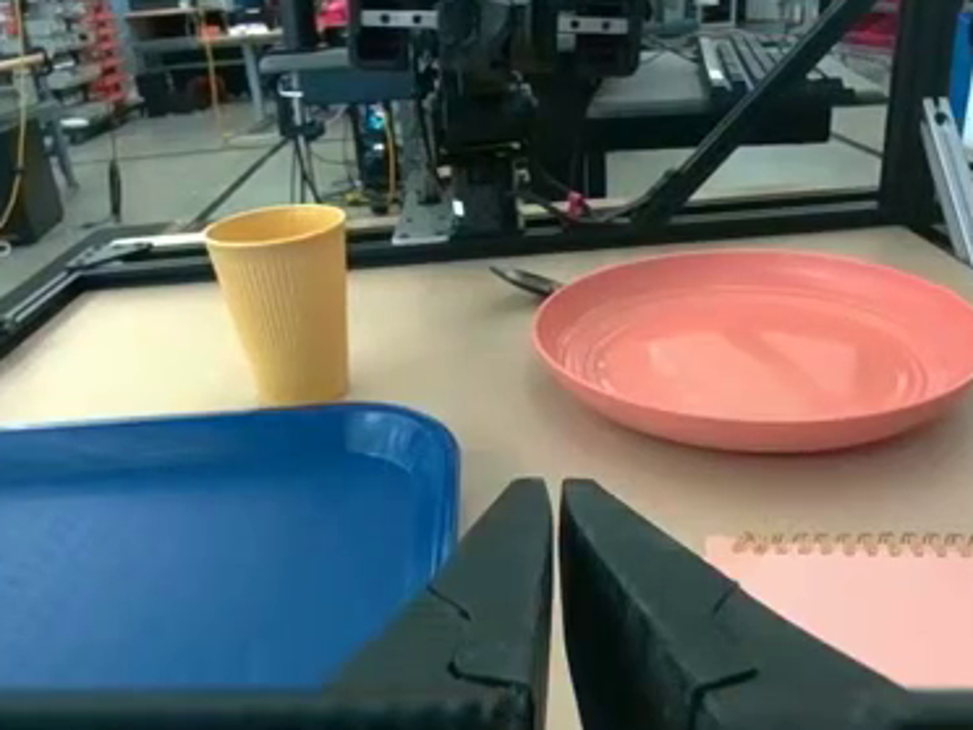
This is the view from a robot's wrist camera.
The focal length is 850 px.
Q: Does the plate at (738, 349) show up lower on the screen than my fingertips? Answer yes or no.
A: No.
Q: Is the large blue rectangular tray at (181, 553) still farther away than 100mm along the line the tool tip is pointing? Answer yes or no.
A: yes
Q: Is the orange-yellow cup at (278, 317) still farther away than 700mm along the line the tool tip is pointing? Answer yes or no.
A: no
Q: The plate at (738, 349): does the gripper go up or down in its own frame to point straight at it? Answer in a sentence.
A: In gripper coordinates, the vertical direction toward the plate at (738, 349) is down.
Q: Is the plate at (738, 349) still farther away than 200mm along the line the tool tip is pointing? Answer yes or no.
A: yes
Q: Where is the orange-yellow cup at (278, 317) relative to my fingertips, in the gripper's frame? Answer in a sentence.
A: In the gripper's frame, the offset from the fingertips to the orange-yellow cup at (278, 317) is 121mm left, 80mm down and 357mm forward.
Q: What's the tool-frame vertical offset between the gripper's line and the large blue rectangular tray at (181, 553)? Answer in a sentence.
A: In the end effector frame, the vertical misalignment between the approach axis and the large blue rectangular tray at (181, 553) is 150mm down.
